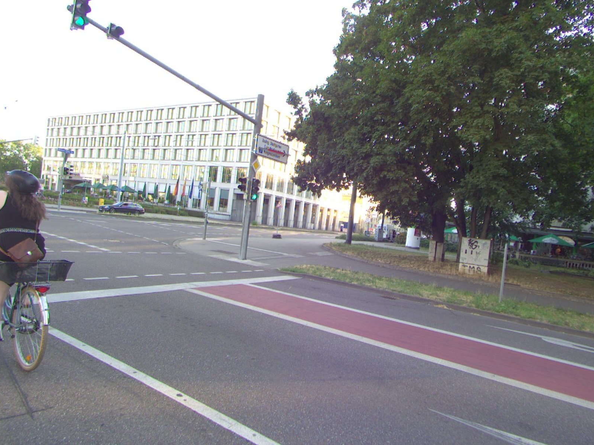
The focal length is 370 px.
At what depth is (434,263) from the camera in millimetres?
17799

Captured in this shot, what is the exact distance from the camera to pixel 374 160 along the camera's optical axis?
1352cm

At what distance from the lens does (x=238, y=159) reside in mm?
70985

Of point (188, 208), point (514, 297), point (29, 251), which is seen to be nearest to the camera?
point (29, 251)

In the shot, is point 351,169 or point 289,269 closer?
point 289,269

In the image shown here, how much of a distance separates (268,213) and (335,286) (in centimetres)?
6463

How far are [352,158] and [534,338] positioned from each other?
9421 millimetres

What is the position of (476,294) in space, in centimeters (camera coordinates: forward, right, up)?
(1186, 592, -228)

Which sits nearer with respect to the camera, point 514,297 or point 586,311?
point 586,311

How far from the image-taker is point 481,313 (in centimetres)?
910

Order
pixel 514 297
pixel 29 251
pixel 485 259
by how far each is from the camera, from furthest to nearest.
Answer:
pixel 485 259 > pixel 514 297 > pixel 29 251

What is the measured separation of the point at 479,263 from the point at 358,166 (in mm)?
6575

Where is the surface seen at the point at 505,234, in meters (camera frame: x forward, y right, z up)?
(34.41, 19.94, -1.14)

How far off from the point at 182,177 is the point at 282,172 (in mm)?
21666

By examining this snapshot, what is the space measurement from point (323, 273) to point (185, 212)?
54.6m

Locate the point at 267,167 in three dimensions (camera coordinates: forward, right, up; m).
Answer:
(72.93, -5.83, 10.49)

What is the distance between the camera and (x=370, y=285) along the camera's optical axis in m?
11.1

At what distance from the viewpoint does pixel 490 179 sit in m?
12.0

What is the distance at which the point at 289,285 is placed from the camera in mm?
10099

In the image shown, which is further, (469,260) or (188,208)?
(188,208)

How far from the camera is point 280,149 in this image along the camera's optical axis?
15.3 m

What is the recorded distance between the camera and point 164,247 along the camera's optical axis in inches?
632

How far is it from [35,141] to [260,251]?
25.9 m
